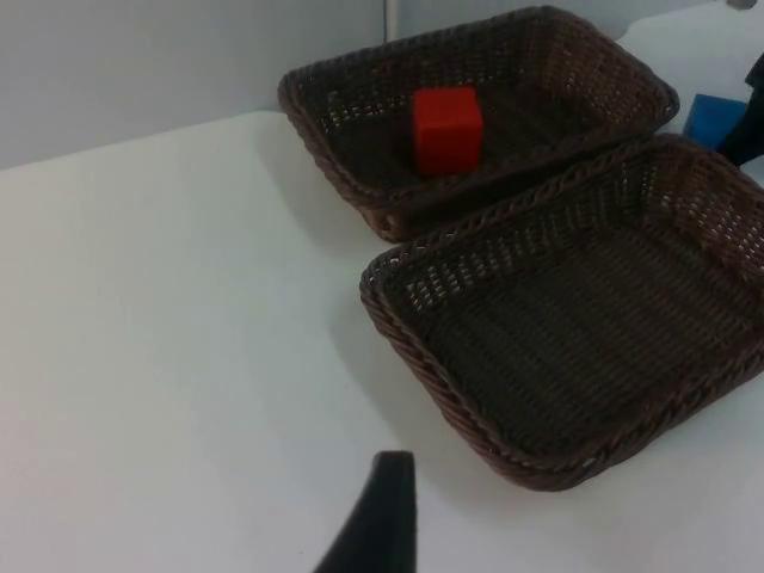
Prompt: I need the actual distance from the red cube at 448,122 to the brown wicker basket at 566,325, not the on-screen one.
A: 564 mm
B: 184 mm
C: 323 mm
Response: B

